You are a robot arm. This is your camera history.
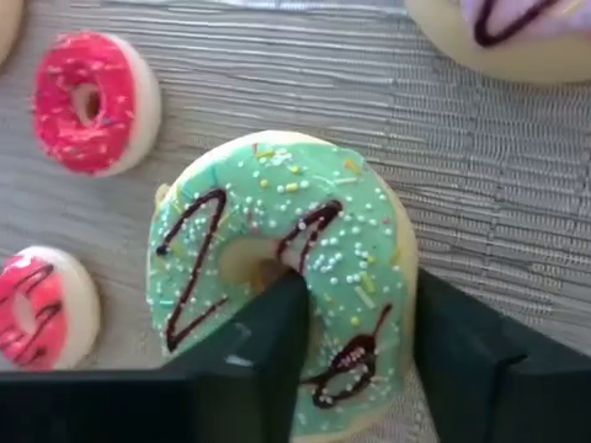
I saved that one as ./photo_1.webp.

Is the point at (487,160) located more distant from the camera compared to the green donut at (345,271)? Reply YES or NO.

YES

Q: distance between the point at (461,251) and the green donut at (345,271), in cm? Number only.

5.1

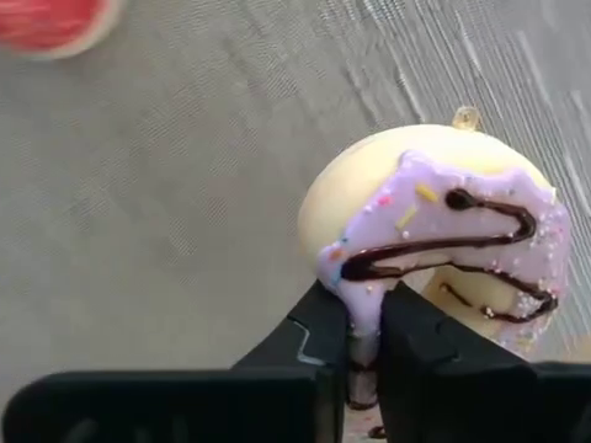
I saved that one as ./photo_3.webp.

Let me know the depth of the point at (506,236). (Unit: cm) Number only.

9.1

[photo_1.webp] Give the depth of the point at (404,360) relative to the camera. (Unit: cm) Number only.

9.4

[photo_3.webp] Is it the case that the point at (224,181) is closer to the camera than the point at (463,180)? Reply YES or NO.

NO

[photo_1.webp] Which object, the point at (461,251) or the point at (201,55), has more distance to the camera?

point at (201,55)

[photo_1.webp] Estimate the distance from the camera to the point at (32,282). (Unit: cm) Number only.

16.2

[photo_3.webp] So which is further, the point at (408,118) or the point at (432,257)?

point at (408,118)

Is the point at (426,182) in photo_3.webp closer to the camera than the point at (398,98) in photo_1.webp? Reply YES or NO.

YES

